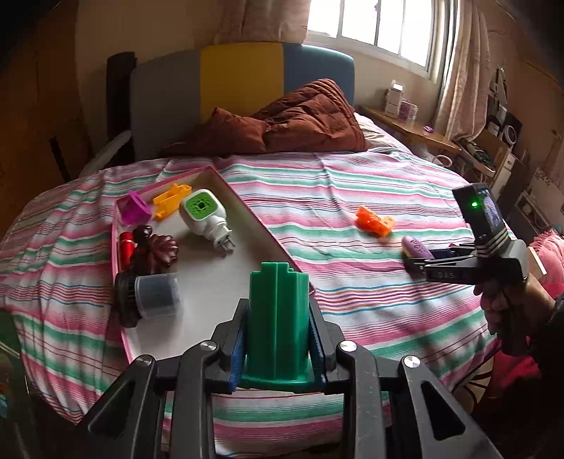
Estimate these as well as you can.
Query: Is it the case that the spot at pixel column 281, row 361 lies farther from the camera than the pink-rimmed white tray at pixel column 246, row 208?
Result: No.
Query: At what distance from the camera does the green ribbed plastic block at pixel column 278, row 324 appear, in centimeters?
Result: 8.8
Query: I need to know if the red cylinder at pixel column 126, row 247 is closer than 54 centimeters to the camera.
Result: Yes.
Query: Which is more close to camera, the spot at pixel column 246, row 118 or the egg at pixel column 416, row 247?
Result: egg at pixel column 416, row 247
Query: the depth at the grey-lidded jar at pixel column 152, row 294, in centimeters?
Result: 17.3
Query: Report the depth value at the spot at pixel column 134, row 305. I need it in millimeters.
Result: 163
